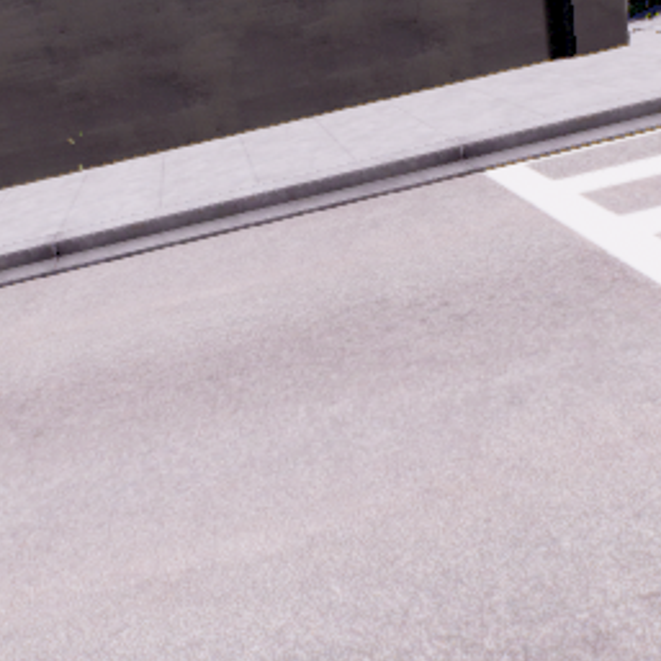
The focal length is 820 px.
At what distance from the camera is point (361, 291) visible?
7128 millimetres

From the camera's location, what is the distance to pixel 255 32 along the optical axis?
1262cm

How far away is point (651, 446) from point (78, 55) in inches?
423

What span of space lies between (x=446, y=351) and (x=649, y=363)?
52.4 inches

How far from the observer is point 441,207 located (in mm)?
8765

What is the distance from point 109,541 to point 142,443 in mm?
975

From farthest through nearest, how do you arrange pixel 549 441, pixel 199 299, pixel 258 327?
pixel 199 299 > pixel 258 327 > pixel 549 441

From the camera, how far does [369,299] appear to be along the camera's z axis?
6949 mm

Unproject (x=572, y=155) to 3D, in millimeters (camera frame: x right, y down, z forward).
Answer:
(2773, -2053, 9521)

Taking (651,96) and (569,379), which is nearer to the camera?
(569,379)

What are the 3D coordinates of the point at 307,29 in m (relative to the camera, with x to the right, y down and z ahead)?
(-0.39, -4.82, 12.75)

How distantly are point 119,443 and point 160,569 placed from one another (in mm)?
1421

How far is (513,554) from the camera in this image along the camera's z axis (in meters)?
4.01

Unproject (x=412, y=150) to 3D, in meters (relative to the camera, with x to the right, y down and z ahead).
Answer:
(0.99, -2.24, 9.99)

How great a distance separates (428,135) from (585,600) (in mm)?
7897

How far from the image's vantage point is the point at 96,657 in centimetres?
390

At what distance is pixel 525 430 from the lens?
4.87 m

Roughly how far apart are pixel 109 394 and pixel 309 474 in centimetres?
213

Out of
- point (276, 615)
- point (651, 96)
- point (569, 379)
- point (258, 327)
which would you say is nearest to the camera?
point (276, 615)

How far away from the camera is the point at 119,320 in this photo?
7599mm

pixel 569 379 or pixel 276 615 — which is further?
pixel 569 379

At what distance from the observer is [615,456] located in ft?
14.8

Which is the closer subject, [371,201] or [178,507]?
[178,507]
